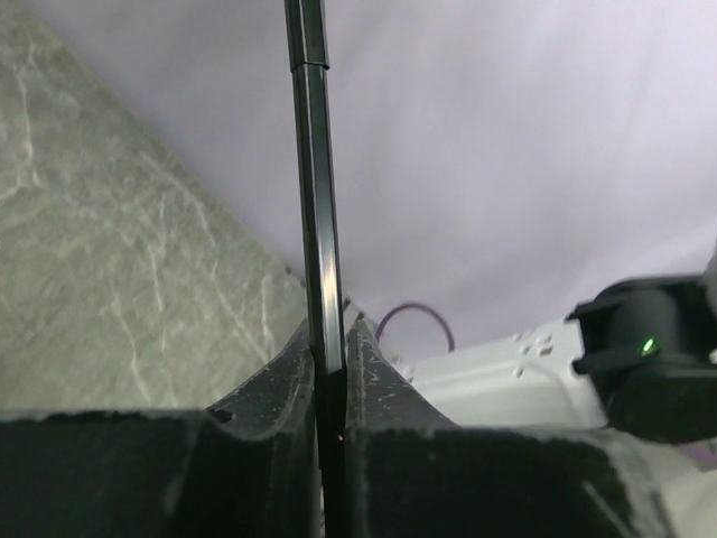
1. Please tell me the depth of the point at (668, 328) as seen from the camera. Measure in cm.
28.1 cm.
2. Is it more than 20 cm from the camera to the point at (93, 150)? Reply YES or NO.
YES.
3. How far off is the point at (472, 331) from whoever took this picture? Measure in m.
0.683 m.
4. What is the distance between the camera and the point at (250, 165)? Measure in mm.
663 mm.
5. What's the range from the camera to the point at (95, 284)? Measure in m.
0.475 m.
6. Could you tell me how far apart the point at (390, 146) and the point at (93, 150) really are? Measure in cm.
34.8 cm.
